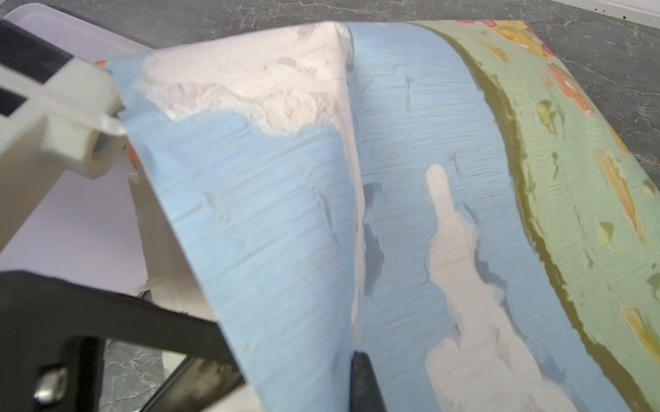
Distance of the surface at [600, 121] from camera < 3 inches? True or false? Answer: false
Under 1.3 inches from the camera, the surface at [249, 247]? True or false? Answer: false
The surface at [182, 212] is how far from the surface at [639, 40]? Reply in plain English. Answer: Straight line: 18.2 inches.
Relative to the camera, is the surface at [291, 107] nearer than the surface at [84, 257]? True or false? Answer: true
What's the z-distance of the surface at [182, 212] from the camera? Reply in plain English. Answer: Around 3.2 inches.
In this image, which is closer: the surface at [91, 76] or the surface at [639, 40]? Reply in plain English. Answer: The surface at [91, 76] is the nearer one.
So how far is the surface at [291, 107] from the surface at [91, 76]? Reply in plain English. Answer: Somewhere around 2.9 inches.
